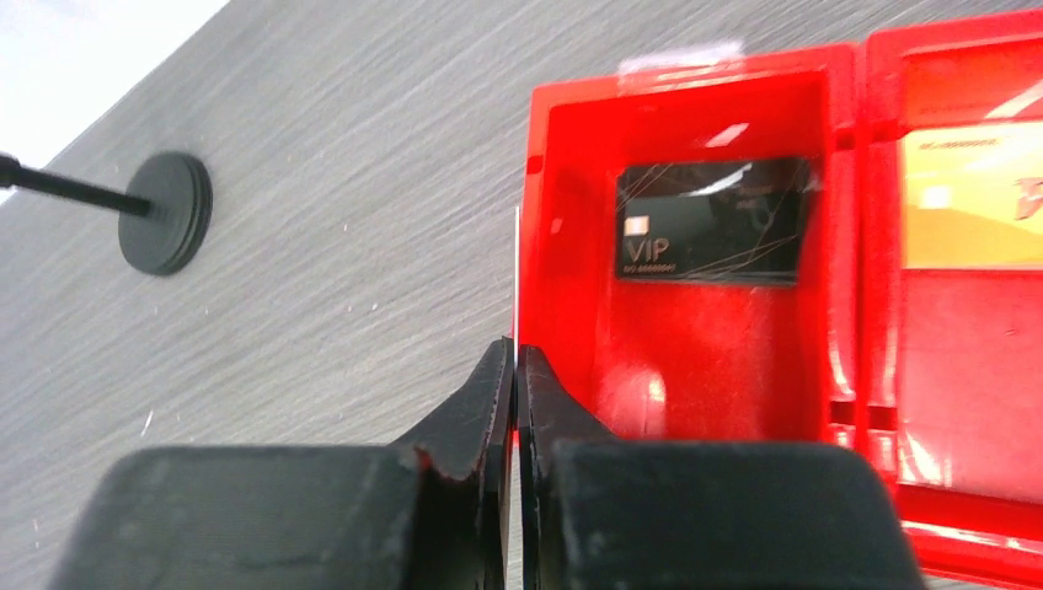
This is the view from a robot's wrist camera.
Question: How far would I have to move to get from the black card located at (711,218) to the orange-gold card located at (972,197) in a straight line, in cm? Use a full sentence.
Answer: The direct distance between the black card located at (711,218) and the orange-gold card located at (972,197) works out to 9.7 centimetres.

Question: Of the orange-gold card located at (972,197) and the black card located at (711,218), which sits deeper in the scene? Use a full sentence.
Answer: Between the orange-gold card located at (972,197) and the black card located at (711,218), the more distant from the lens is the black card.

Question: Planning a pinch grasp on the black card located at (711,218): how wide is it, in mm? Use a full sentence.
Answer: The black card located at (711,218) is approximately 57 millimetres in width.

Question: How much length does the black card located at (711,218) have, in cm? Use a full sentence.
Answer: The real-world length of the black card located at (711,218) comes to approximately 8.5 centimetres.

